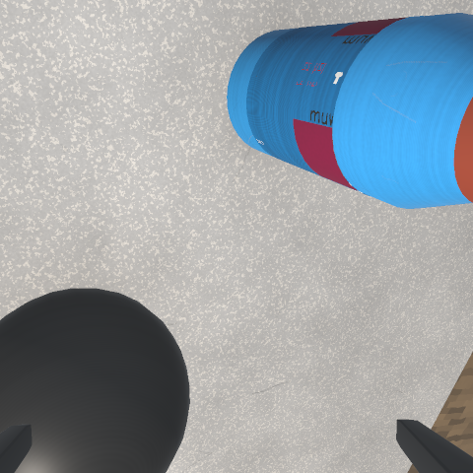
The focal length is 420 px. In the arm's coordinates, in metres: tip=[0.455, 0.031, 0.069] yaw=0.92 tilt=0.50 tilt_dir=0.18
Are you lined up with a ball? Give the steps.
Ball: at (78, 385)
Where the gripper would land: (127, 263)
Error right in the image ≈ -0.024 m
Error up in the image ≈ -0.001 m
Image right, in the arm's axes = (cos(yaw), sin(yaw)) = (cos(0.92), sin(0.92)) = (0.606, 0.796)
Image up, in the arm's axes = (-sin(yaw), cos(yaw)) = (-0.796, 0.606)
Move = error right × image right + error up × image up = -0.024 × (0.606, 0.796) + (-0.001) × (-0.796, 0.606) = (-0.014, -0.020) m
Target = tip + move = (0.455, 0.031) + (-0.014, -0.020) = (0.441, 0.011) m
Distance to move = √((-0.014)² + (-0.020)²) = 0.024 m
Lined up (within 0.02 m)? 0.024 ≥ 0.02, so no
